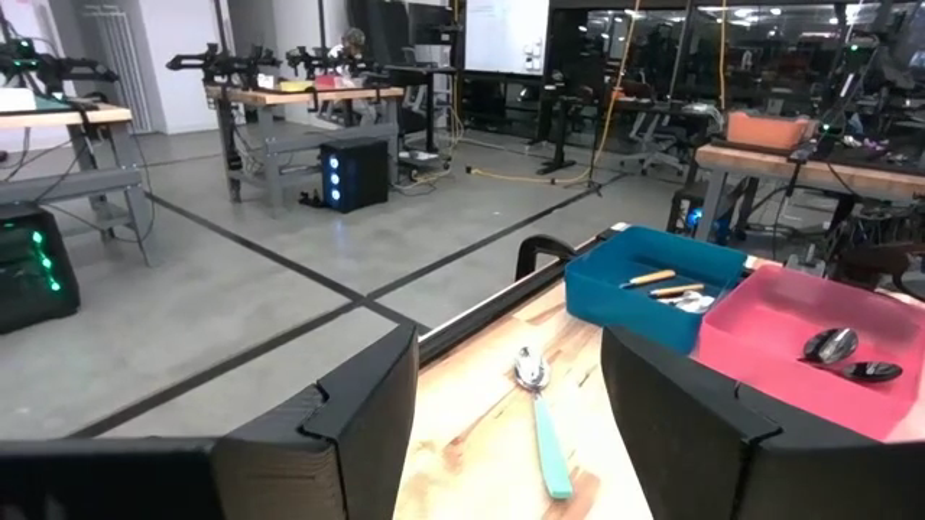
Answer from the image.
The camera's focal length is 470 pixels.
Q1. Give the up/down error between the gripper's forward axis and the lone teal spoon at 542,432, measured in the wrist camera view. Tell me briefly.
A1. 237 mm down in the wrist view.

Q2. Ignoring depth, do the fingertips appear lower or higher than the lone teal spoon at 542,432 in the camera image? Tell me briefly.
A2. In the camera image, the fingertips appear higher than the lone teal spoon at 542,432.

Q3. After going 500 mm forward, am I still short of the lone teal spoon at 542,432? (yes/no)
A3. no

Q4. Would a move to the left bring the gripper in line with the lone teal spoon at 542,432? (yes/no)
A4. no

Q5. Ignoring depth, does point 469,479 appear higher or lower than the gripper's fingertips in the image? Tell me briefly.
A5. In the image, point 469,479 appears lower than the gripper's fingertips.

